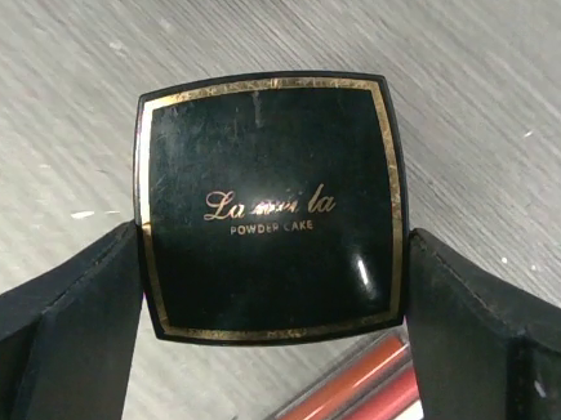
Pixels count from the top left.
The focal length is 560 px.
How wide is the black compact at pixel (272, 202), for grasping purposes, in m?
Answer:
0.066 metres
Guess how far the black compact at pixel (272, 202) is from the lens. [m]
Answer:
0.134 metres
